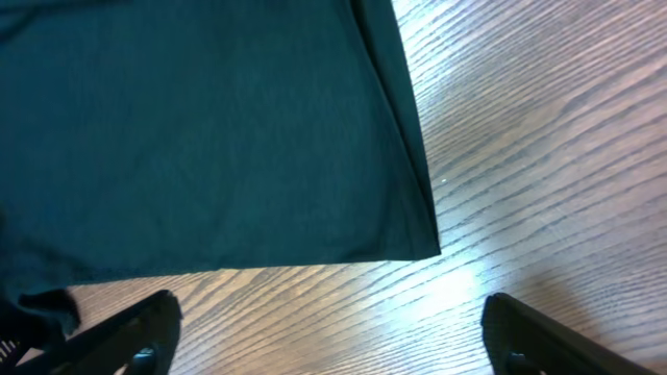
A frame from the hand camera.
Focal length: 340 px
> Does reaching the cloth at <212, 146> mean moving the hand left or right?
left
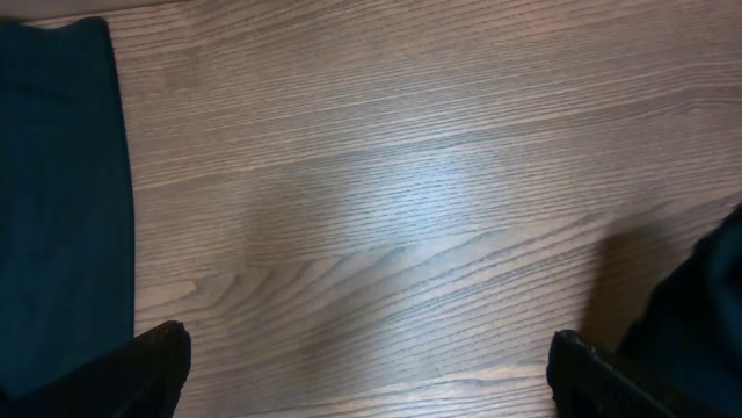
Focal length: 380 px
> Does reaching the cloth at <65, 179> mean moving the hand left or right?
left
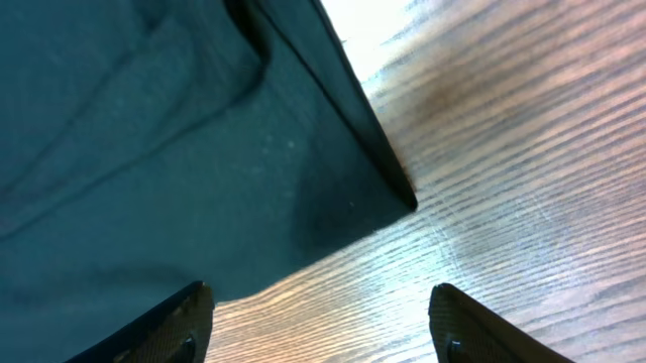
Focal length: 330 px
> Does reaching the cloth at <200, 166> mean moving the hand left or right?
left
